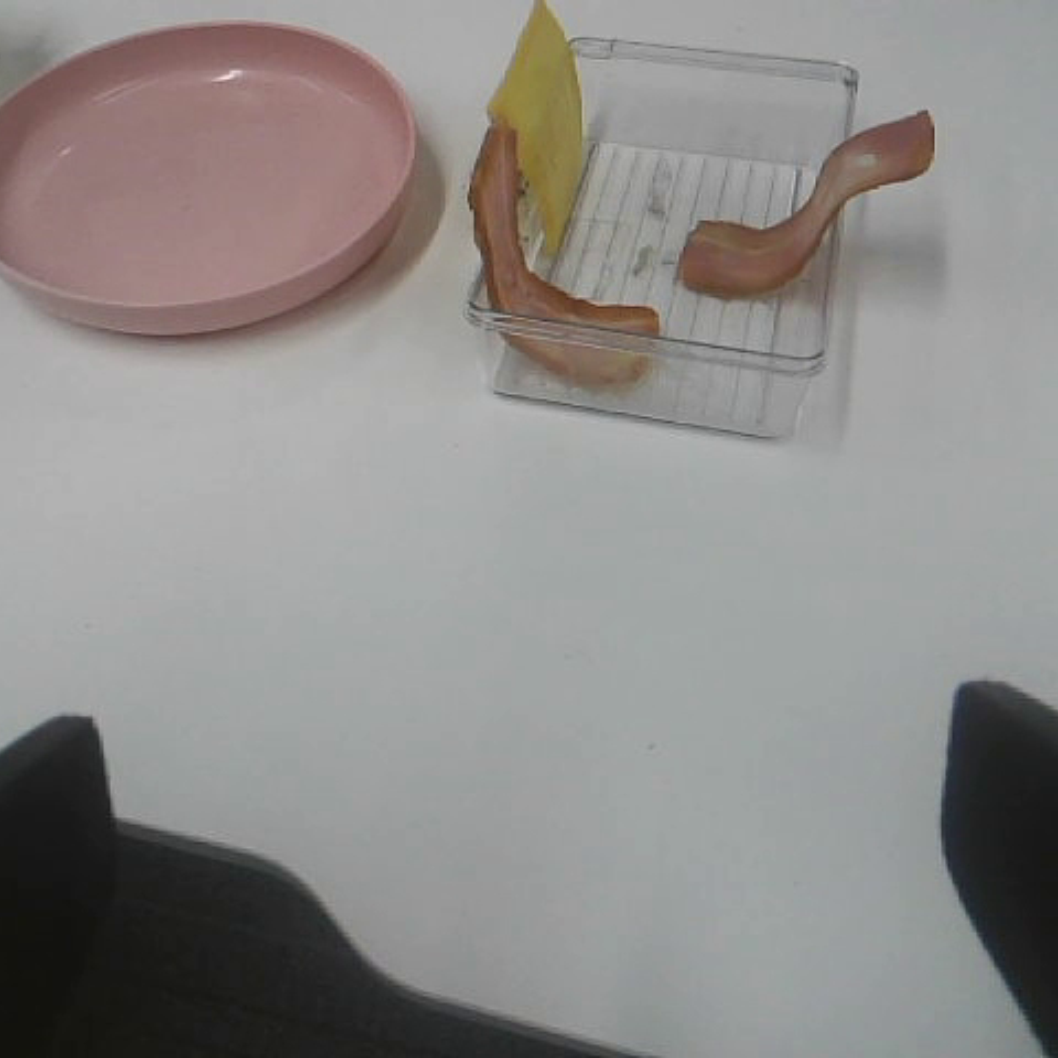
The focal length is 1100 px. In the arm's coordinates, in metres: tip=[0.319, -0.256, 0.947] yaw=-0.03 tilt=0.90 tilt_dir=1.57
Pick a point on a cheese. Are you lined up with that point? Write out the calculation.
Cheese: pixel (538, 98)
Spot straight below the gripper: (527, 997)
Offset right in the image ≈ 0.010 m
Offset up in the image ≈ 0.332 m
Image right, in the arm's axes = (cos(yaw), sin(yaw)) = (cos(-0.03), sin(-0.03)) = (1.000, -0.030)
Image up, in the arm's axes = (-sin(yaw), cos(yaw)) = (0.030, 1.000)
Move = offset right * image right + offset up * image up = 0.010 * (1.000, -0.030) + 0.332 * (0.030, 1.000) = (0.020, 0.332) m
New position = tip + move = (0.319, -0.256) + (0.020, 0.332) = (0.339, 0.076) m
Length of the move = sqrt(0.020^2 + 0.332^2) = 0.333 m
Lined up (within 0.02 m)? 0.333 >= 0.02, so no
